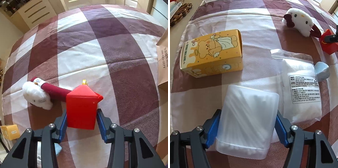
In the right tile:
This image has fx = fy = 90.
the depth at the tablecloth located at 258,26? Roughly 0.163 metres.
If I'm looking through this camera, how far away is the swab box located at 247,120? Roughly 0.086 metres.
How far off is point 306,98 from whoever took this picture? Roughly 0.103 metres.
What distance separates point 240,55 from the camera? Roughly 0.093 metres.
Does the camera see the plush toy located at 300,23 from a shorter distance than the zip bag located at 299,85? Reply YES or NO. NO.
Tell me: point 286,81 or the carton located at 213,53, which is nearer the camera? The carton located at 213,53.
